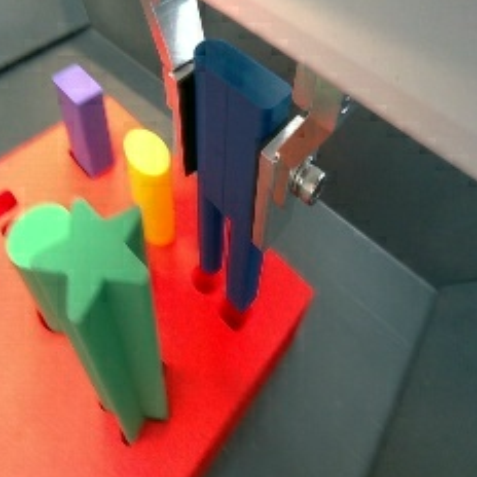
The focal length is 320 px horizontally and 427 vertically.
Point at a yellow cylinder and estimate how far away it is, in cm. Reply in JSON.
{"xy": [151, 186], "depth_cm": 19.0}
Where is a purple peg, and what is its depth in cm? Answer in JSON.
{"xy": [83, 114], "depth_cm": 21.6}
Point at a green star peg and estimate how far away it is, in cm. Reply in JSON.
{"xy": [87, 299], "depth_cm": 8.8}
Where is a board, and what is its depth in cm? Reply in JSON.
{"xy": [206, 381], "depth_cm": 18.3}
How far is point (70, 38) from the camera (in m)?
0.438
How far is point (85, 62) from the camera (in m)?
0.412
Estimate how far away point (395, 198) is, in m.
0.275
